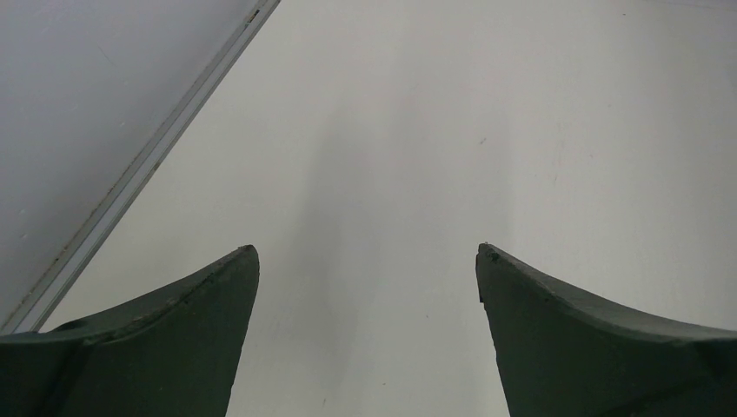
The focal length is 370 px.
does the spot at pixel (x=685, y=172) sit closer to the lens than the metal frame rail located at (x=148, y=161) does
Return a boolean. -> True
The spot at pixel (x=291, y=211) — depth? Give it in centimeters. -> The distance between the lens and the spot at pixel (x=291, y=211) is 27.1 centimeters.
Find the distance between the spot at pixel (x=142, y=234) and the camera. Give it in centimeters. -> From the viewpoint of this photo, the spot at pixel (x=142, y=234) is 26.8 centimeters away.
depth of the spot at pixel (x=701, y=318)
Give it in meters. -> The spot at pixel (x=701, y=318) lies at roughly 0.218 meters from the camera.
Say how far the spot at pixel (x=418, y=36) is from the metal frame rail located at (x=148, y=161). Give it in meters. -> The actual distance between the spot at pixel (x=418, y=36) and the metal frame rail located at (x=148, y=161) is close to 0.288 meters.
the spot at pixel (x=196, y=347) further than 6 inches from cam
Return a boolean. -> False
